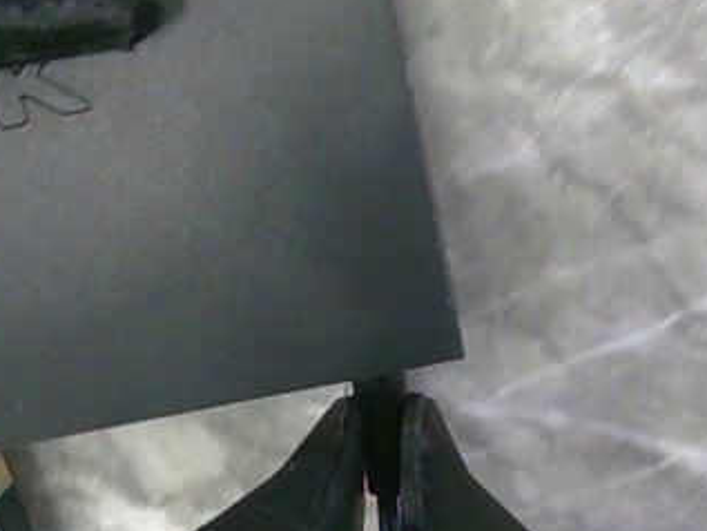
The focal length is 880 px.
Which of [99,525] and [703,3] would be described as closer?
[703,3]

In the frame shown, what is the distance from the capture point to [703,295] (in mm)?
143

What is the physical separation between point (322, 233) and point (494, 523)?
5.3 cm

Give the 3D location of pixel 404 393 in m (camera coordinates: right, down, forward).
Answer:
(0.008, 0.021, 0.140)

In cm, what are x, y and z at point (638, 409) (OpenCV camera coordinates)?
(5.0, 2.5, 15.0)

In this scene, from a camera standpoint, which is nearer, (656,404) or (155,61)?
(155,61)

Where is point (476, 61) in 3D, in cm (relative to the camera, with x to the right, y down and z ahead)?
(1.9, -3.1, 13.5)

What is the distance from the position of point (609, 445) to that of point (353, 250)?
6.3cm

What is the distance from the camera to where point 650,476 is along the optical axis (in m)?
0.153

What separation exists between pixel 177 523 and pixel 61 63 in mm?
85

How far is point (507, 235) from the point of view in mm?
143

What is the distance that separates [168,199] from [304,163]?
20mm

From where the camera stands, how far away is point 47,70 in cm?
12.5

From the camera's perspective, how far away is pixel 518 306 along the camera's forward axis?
0.146m

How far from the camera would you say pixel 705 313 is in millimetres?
144

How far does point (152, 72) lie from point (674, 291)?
0.291 feet

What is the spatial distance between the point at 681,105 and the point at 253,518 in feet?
0.301

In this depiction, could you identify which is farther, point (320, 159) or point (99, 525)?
point (99, 525)

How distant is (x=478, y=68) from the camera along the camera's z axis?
136mm

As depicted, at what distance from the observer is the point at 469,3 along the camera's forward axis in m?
0.133

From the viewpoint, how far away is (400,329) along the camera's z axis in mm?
129
